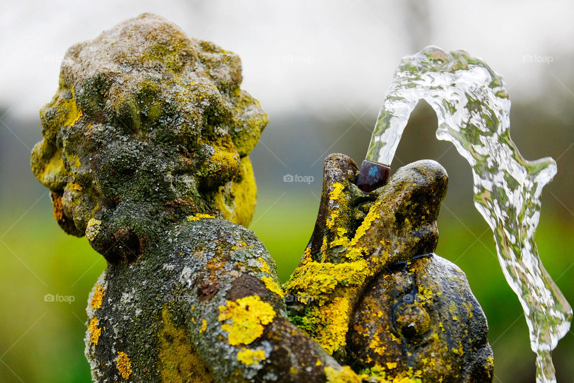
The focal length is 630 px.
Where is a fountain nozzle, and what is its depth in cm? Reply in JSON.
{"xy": [372, 176], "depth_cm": 32.2}
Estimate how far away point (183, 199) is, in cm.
30.6
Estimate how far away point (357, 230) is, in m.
0.300
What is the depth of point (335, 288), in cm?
28.5
